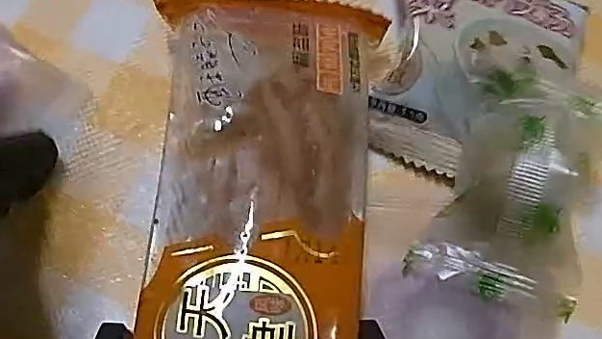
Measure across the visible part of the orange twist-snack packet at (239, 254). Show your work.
Actual size: about 4.3 cm
Edge pixels: (148, 251), (362, 260)
Size in the image = sqrt((362 - 148)^2 + (260 - 251)^2) = 214 px
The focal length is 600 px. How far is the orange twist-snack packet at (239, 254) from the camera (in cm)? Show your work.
Depth = focal length * actual size / size in the image = 600 * 4.3 / 214 = 12.1 cm
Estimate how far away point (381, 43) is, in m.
0.153
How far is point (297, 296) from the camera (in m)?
0.110
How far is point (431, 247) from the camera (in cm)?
13.4
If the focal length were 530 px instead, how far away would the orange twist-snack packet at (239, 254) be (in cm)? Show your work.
Depth = focal length * actual size / size in the image = 530 * 4.3 / 214 = 10.6 cm
